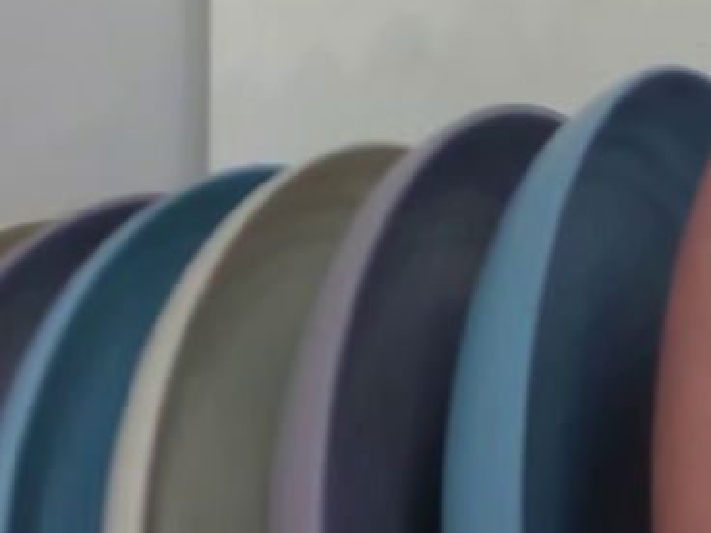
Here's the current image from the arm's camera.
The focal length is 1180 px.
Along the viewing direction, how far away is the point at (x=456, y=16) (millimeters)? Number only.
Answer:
435
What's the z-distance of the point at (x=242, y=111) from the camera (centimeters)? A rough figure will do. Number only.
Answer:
48
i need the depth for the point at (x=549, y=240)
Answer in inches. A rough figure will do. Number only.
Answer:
8
